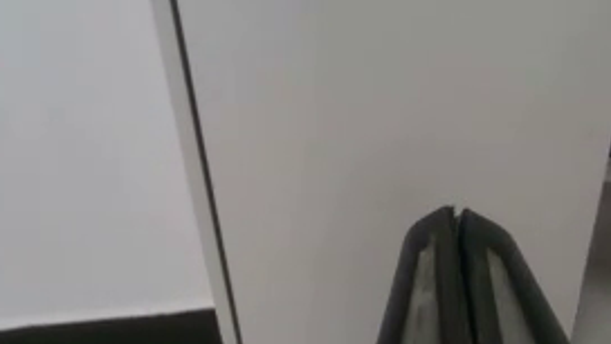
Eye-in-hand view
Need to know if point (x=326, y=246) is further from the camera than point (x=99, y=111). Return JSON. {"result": false}
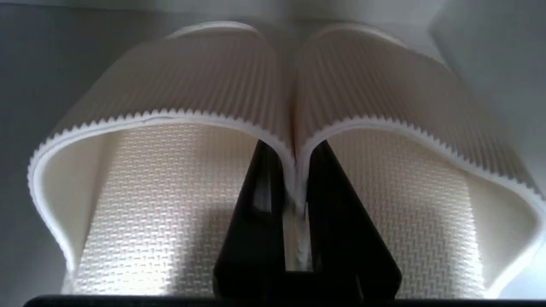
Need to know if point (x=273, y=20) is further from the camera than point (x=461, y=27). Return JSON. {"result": true}
